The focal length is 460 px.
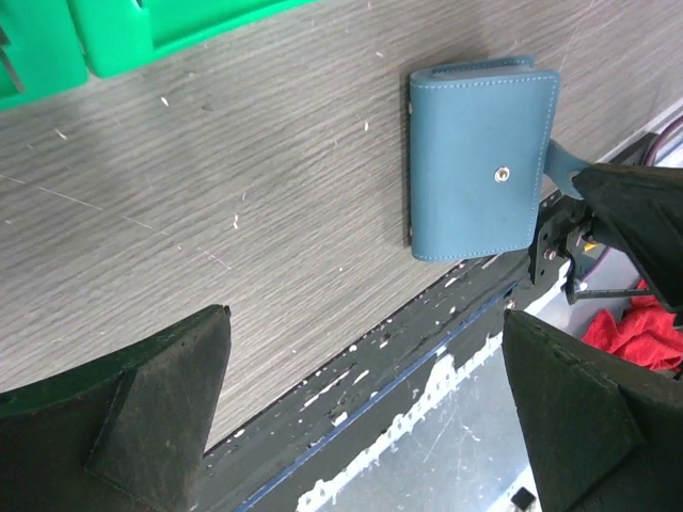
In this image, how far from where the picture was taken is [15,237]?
15.8cm

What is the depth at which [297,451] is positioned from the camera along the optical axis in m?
0.299

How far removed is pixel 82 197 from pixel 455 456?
1.380ft

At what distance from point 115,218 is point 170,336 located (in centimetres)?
7.8

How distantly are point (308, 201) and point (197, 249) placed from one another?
0.056m

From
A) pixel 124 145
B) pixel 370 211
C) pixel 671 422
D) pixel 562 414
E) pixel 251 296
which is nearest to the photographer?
pixel 671 422

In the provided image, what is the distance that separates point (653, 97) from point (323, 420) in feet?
1.347

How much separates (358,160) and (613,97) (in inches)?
10.35

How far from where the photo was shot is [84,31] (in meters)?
0.107

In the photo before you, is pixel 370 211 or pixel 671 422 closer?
pixel 671 422

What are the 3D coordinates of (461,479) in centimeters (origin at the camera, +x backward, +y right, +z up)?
(-49.5, 13.2, -24.5)

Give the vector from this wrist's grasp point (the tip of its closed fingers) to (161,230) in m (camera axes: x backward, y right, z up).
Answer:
(-0.037, -0.078, 0.029)

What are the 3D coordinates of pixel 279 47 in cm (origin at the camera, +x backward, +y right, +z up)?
(-18.3, -2.4, 8.2)

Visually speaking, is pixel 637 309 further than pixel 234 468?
Yes

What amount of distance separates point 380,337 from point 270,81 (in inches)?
7.12

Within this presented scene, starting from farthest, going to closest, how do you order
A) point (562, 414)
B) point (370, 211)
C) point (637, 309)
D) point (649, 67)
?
point (637, 309) → point (649, 67) → point (370, 211) → point (562, 414)

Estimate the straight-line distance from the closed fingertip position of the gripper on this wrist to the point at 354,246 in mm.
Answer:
108

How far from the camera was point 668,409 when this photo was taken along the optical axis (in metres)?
0.062

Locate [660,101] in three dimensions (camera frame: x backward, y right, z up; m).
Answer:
(-0.421, 0.307, 0.149)

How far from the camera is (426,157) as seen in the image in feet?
0.769

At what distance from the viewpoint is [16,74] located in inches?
4.27

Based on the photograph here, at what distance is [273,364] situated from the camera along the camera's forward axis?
0.835ft

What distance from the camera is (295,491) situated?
12.34 inches

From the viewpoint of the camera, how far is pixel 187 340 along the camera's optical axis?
0.383 feet

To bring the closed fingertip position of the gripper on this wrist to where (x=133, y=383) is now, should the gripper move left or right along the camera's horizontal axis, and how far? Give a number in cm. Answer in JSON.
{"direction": "left", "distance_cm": 4.8}

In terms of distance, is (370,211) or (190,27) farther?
(370,211)

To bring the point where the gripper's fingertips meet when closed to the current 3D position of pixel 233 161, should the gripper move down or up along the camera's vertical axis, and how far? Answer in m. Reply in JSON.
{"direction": "up", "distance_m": 0.057}
